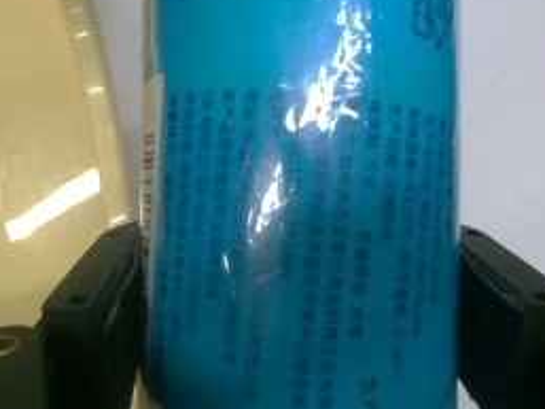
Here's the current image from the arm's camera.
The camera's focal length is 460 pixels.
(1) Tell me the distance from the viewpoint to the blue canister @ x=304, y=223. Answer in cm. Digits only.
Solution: 6.6
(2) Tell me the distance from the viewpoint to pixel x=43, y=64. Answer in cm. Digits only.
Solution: 30.7
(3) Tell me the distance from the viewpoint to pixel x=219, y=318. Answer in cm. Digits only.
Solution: 6.7
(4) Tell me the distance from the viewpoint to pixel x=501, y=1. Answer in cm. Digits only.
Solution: 38.5
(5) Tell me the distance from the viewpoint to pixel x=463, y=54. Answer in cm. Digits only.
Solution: 37.4
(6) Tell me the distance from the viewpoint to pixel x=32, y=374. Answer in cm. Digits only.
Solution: 5.7
